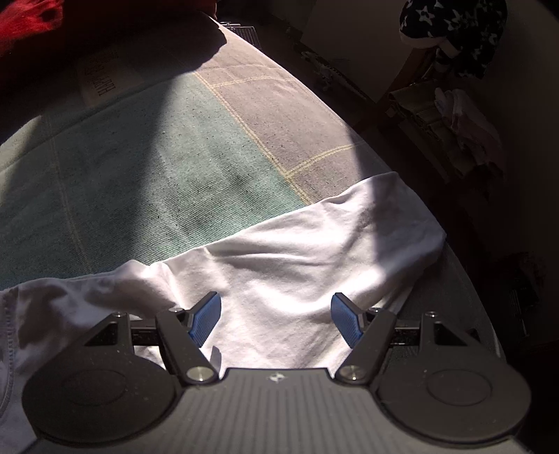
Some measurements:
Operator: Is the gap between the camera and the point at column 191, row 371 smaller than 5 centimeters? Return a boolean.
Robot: False
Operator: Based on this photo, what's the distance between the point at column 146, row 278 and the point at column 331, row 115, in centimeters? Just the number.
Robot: 31.6
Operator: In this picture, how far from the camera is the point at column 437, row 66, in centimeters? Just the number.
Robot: 60.9
